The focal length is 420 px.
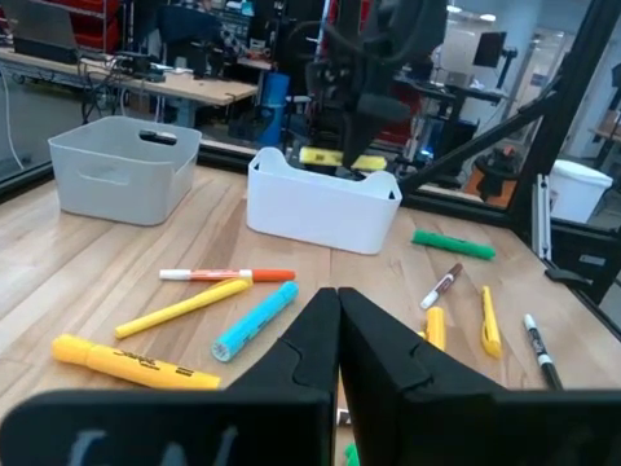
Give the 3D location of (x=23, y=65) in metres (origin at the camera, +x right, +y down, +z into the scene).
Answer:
(-1.348, -0.787, 1.932)

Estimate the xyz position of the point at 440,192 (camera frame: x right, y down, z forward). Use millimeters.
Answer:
(262, -82, 852)

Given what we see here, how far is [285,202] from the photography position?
528 millimetres

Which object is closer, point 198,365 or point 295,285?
point 198,365

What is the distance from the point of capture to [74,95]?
12.458 ft

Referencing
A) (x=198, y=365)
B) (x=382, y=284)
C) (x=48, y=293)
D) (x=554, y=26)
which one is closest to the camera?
(x=198, y=365)

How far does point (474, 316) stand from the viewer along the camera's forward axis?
0.46 meters

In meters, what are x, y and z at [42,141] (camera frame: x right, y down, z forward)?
(-1.930, -0.655, 2.957)

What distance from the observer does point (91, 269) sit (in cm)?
39.7

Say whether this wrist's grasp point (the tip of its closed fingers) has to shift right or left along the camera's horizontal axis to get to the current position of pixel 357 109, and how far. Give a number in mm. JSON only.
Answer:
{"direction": "right", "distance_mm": 49}

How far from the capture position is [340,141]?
546 millimetres

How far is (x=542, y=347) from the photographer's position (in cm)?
41.2

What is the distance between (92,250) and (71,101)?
412.3 centimetres

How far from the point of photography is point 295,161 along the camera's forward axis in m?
0.57

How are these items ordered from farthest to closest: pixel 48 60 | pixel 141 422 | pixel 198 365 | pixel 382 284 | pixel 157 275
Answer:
pixel 48 60, pixel 382 284, pixel 157 275, pixel 198 365, pixel 141 422

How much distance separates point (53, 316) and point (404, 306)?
1.082ft

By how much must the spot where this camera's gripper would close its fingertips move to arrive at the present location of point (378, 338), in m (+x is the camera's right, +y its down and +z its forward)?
(0.004, -0.001, -0.034)

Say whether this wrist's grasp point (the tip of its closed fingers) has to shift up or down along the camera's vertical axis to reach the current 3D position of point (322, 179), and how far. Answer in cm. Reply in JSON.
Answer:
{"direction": "up", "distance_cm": 9.1}

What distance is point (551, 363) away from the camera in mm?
389

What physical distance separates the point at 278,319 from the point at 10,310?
0.717 ft

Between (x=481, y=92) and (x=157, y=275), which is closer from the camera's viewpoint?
(x=157, y=275)

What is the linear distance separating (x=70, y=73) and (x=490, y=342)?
215.2cm

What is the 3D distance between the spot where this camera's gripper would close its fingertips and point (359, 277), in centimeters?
38.4

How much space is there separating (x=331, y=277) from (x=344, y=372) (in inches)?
15.19

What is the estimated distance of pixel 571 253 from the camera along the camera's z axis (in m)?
0.77

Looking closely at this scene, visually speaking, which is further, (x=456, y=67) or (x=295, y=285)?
(x=456, y=67)

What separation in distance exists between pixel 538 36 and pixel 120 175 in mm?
4802
